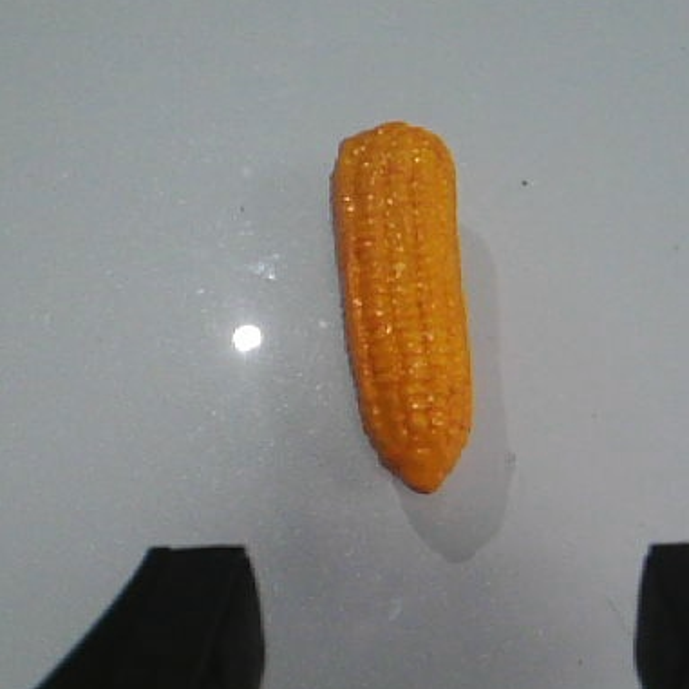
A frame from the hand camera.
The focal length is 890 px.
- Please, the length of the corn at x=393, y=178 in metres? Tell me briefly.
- Based on the photo, the length of the corn at x=393, y=178 is estimated at 0.130 m.
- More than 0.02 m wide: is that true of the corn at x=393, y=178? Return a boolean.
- true
